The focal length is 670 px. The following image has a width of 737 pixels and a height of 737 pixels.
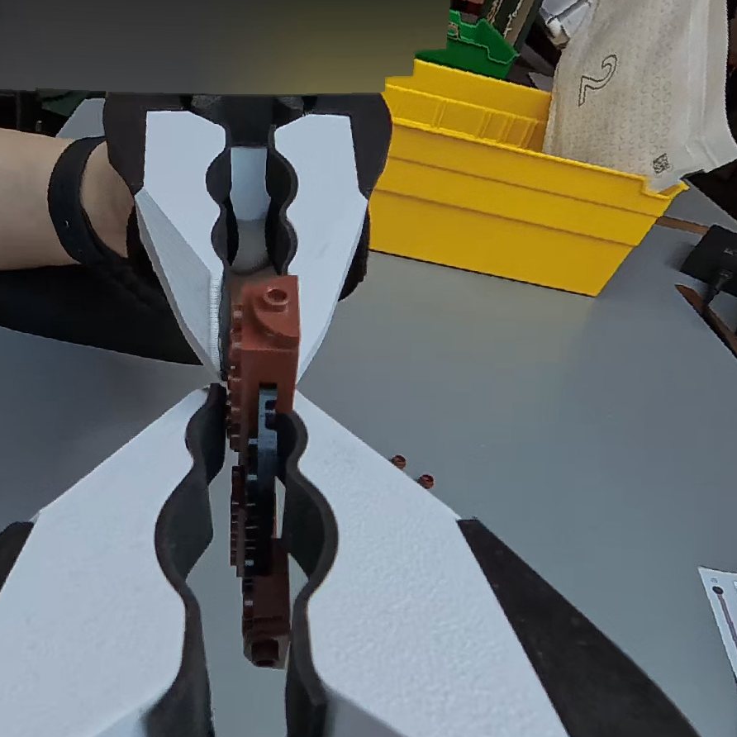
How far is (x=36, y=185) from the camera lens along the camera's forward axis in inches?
13.12

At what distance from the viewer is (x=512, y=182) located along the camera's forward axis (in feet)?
1.75

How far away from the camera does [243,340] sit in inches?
4.37

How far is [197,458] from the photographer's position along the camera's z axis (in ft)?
0.35

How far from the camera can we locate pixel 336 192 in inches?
7.92

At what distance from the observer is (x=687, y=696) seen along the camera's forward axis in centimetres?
29.6

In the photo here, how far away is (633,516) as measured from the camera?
38.6cm

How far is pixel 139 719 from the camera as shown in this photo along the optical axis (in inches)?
2.42

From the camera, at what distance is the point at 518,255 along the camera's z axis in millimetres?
579
